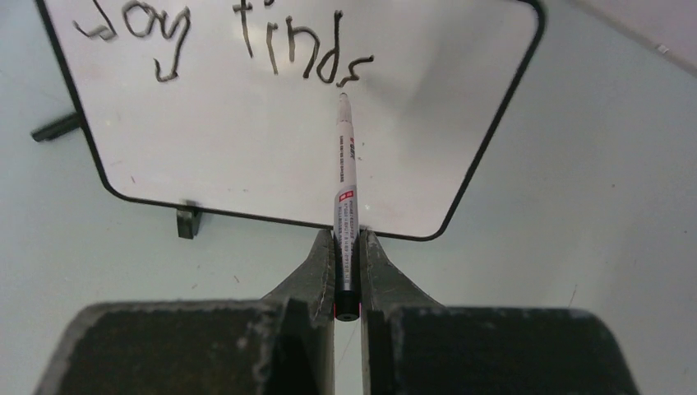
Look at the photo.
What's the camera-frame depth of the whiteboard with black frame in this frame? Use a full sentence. The camera sees the whiteboard with black frame at a depth of 24.7 cm.
